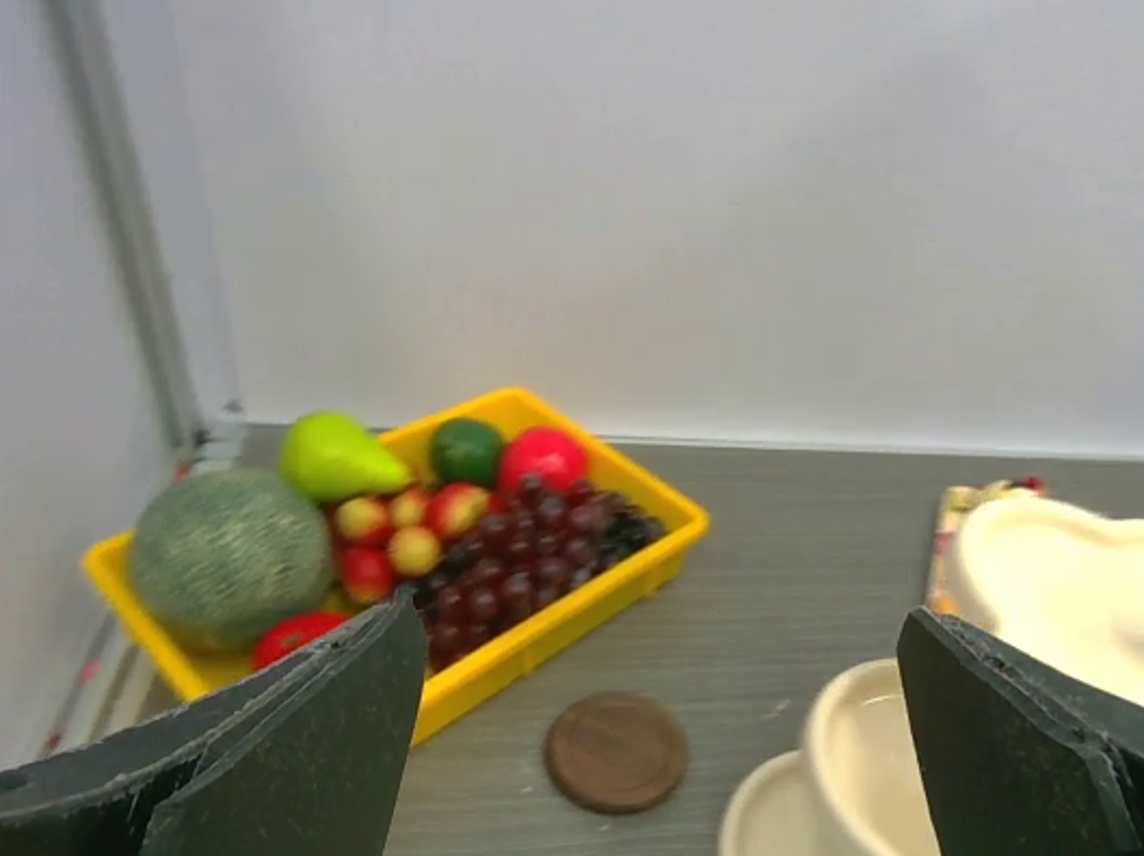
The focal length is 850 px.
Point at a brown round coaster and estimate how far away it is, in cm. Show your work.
Location: (613, 746)
Edges: (546, 753), (688, 753)
Apparent size = 688 − 546 = 142 px
Physical size ≈ 9.3 cm
Distance = focal length × physical size / apparent size = 850 × 9.3 / 142 = 55.7 cm
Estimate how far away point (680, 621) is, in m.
0.666
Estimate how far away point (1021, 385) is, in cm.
91.7
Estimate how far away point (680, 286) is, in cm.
78.0
